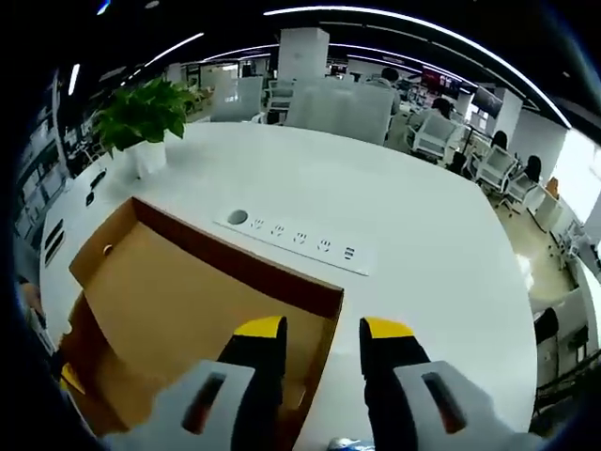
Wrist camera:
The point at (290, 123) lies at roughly 0.827 m from the camera.
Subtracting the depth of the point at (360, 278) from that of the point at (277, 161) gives 0.250 m.
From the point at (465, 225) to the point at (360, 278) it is 0.361 m.
